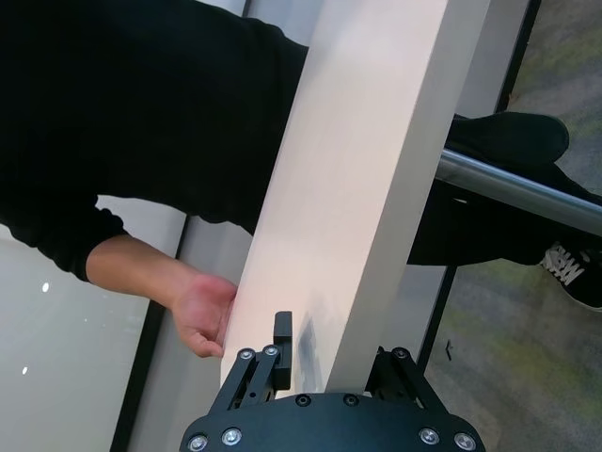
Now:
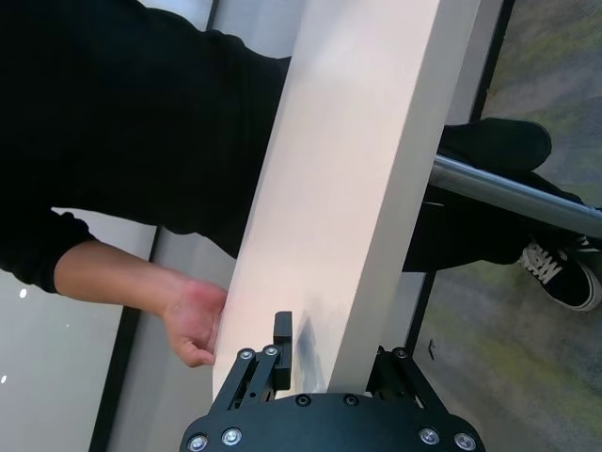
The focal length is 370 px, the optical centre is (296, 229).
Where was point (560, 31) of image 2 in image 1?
[585, 37]
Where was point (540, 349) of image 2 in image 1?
[560, 350]
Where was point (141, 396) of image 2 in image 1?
[165, 386]
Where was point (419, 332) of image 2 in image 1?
[436, 333]
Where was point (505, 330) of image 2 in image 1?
[524, 332]
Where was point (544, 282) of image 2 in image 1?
[565, 283]
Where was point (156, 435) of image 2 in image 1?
[178, 424]
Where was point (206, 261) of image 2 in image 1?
[230, 256]
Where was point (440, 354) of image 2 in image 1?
[458, 355]
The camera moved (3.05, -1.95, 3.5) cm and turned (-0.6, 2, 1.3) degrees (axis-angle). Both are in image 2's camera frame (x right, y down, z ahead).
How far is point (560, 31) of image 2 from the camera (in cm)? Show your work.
Same point in image 1: (585, 37)
Lens distortion: small
Without the rotation = (585, 37) rotated by (0.6, -2, -1.3) degrees = (562, 31)
Shift in x = 562 − 560 = 2 px, too small to triangulate
Depth by eye ≈ 108.7 cm
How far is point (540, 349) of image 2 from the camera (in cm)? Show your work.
Same point in image 1: (560, 350)
Lens distortion: small
Without the rotation = (560, 350) rotated by (0.6, -2, -1.3) degrees = (543, 337)
Shift in y = 337 − 349 = -12 px
Pixels from centre = 337 − 229 = 108 px
Depth = (focal length × move down − pixels from centre × move ahead) ÷ shift = (370 × (-1.95) − 108 × 3.5) ÷ (-12) = (-721.5 − 378) ÷ (-12) = -1099.5 ÷ (-12) = 91.6 cm
